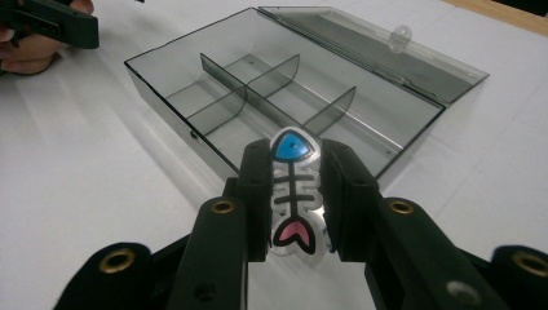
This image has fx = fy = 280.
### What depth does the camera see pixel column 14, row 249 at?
0.160 m

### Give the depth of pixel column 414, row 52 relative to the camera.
0.279 m

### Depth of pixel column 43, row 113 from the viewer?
0.227 m

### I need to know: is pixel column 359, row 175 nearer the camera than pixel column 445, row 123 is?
yes

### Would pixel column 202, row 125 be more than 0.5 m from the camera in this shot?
no

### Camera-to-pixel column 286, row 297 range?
0.144 m

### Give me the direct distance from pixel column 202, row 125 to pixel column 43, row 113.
0.139 m

